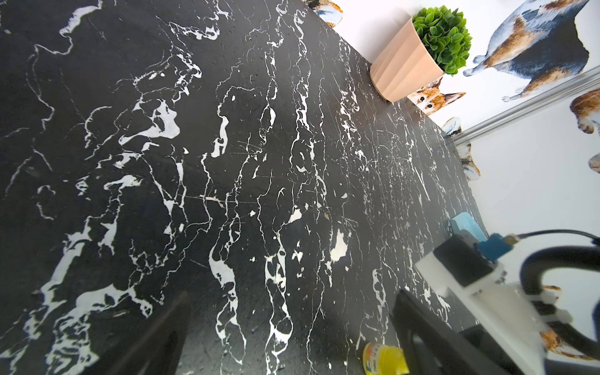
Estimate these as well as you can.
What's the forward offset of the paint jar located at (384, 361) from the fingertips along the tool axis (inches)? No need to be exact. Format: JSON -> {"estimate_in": 2}
